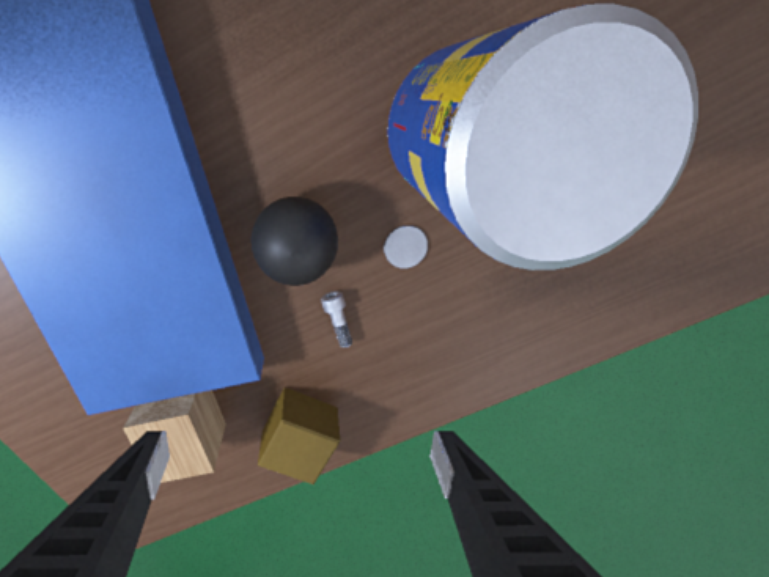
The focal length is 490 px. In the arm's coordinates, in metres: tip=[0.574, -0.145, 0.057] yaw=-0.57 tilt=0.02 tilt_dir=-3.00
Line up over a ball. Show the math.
Ball: pixel (294, 241)
Spot straight below the gripper: (304, 297)
Error right in the picture ≈ -0.005 m
Error up in the picture ≈ 0.044 m
Picture right, in the arm's axes = (cos(yaw), sin(yaw)) = (cos(-0.57), sin(-0.57)) = (0.842, -0.540)
Picture up, in the arm's axes = (-sin(yaw), cos(yaw)) = (0.540, 0.842)
Move = error right · picture right + error up · picture up = -0.005 · (0.842, -0.540) + 0.044 · (0.540, 0.842) = (0.020, 0.040) m
Goal = tip + move = (0.574, -0.145) + (0.020, 0.040) = (0.594, -0.105) m
Length of the move = √(0.020² + 0.040²) = 0.045 m
Lined up to begin with (within 0.02 m)? 0.045 ≥ 0.02, so no
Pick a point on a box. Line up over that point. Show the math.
Box: pixel (77, 173)
Spot straight below the gripper: (304, 297)
Error right in the picture ≈ -0.103 m
Error up in the picture ≈ 0.070 m
Picture right, in the arm's axes = (cos(yaw), sin(yaw)) = (cos(-0.57), sin(-0.57)) = (0.842, -0.540)
Picture up, in the arm's axes = (-sin(yaw), cos(yaw)) = (0.540, 0.842)
Move = error right · picture right + error up · picture up = -0.103 · (0.842, -0.540) + 0.070 · (0.540, 0.842) = (-0.049, 0.115) m
Goal = tip + move = (0.574, -0.145) + (-0.049, 0.115) = (0.525, -0.030) m
Length of the move = √((-0.049)² + 0.115²) = 0.125 m
Lined up to begin with (within 0.02 m)? 0.125 ≥ 0.02, so no
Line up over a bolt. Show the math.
Bolt: pixel (337, 316)
Spot straight below the gripper: (304, 297)
Error right in the picture ≈ 0.018 m
Error up in the picture ≈ -0.006 m
Picture right, in the arm's axes = (cos(yaw), sin(yaw)) = (cos(-0.57), sin(-0.57)) = (0.842, -0.540)
Picture up, in the arm's axes = (-sin(yaw), cos(yaw)) = (0.540, 0.842)
Move = error right · picture right + error up · picture up = 0.018 · (0.842, -0.540) + (-0.006) · (0.540, 0.842) = (0.012, -0.015) m
Goal = tip + move = (0.574, -0.145) + (0.012, -0.015) = (0.586, -0.160) m
Length of the move = √(0.012² + (-0.015)²) = 0.019 m
Lined up to begin with (within 0.02 m)? 0.019 < 0.02, so yes
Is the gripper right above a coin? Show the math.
Coin: pixel (406, 246)
Spot straight below the gripper: (304, 297)
Error right in the picture ≈ 0.055 m
Error up in the picture ≈ 0.031 m
Picture right, in the arm's axes = (cos(yaw), sin(yaw)) = (cos(-0.57), sin(-0.57)) = (0.842, -0.540)
Picture up, in the arm's axes = (-sin(yaw), cos(yaw)) = (0.540, 0.842)
Move = error right · picture right + error up · picture up = 0.055 · (0.842, -0.540) + 0.031 · (0.540, 0.842) = (0.063, -0.004) m
Goal = tip + move = (0.574, -0.145) + (0.063, -0.004) = (0.637, -0.149) m
Length of the move = √(0.063² + (-0.004)²) = 0.063 m
Lined up (within 0.02 m)? 0.063 ≥ 0.02, so no
